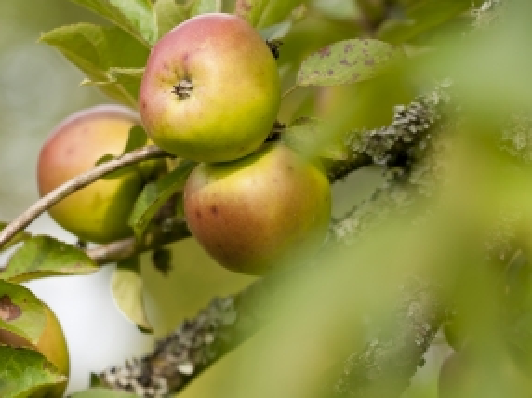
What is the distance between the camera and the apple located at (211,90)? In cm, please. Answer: 59.9 cm.
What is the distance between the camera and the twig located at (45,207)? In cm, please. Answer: 61.5 cm.
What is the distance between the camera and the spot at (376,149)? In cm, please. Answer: 66.9 cm.
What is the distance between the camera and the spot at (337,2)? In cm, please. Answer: 85.7 cm.
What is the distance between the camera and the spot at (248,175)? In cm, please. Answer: 61.4 cm.
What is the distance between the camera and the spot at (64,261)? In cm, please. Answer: 65.7 cm.
